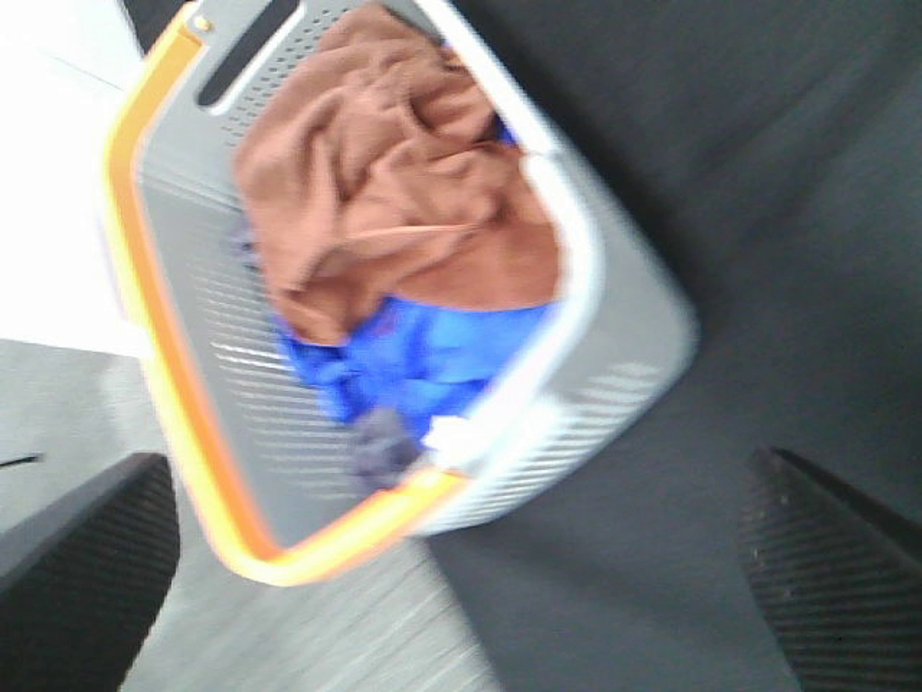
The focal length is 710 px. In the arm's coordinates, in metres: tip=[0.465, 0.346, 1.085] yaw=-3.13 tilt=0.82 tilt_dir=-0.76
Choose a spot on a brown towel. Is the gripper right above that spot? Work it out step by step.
Brown towel: at (391, 188)
Where the gripper would land: (827, 463)
Gap right in the picture ≈ -0.250 m
Gap up in the picture ≈ 0.182 m
Picture right, in the arm's axes = (cos(yaw), sin(yaw)) = (cos(-3.13), sin(-3.13)) = (-1.000, -0.012)
Picture up, in the arm's axes = (-sin(yaw), cos(yaw)) = (0.012, -1.000)
Move = gap right · picture right + gap up · picture up = -0.250 · (-1.000, -0.012) + 0.182 · (0.012, -1.000) = (0.252, -0.179) m
Goal = tip + move = (0.465, 0.346) + (0.252, -0.179) = (0.717, 0.167) m
Distance to move = √(0.252² + (-0.179)²) = 0.309 m
Lined up (within 0.02 m)? 0.309 ≥ 0.02, so no
